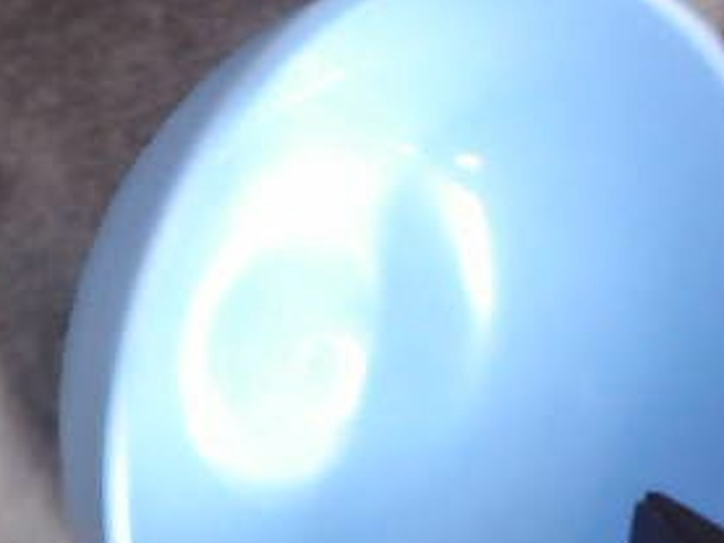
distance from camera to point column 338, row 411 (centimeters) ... 21.9
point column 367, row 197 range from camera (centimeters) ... 21.4
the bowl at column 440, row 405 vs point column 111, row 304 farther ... bowl at column 440, row 405
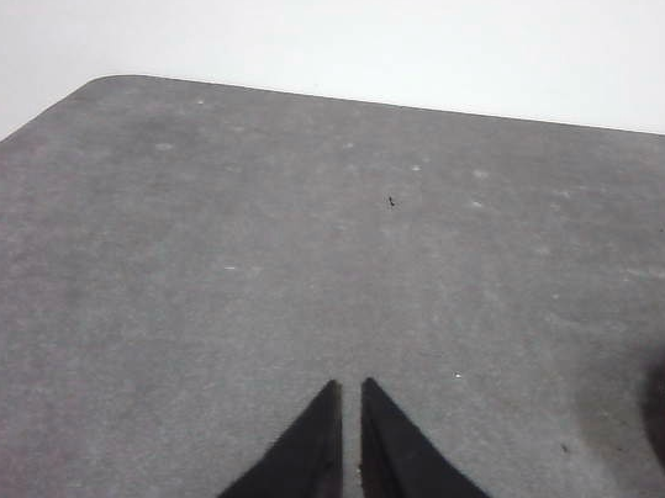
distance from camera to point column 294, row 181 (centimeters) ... 49.7
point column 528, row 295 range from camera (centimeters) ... 37.8
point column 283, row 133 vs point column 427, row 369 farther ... point column 283, row 133
